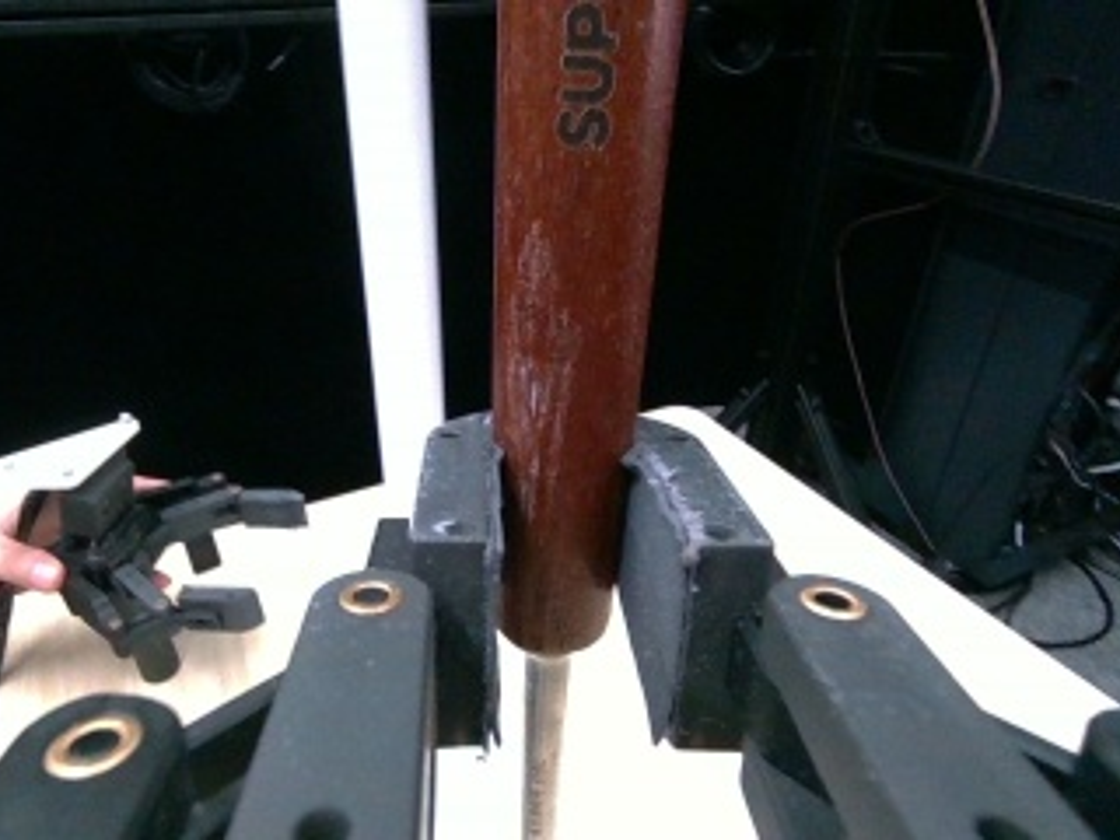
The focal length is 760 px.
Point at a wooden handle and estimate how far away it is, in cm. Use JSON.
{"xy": [589, 54], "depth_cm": 6.8}
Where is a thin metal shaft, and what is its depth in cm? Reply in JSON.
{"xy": [547, 670], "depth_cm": 10.4}
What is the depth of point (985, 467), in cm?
124.9
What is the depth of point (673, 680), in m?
0.076
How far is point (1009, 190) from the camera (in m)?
1.002
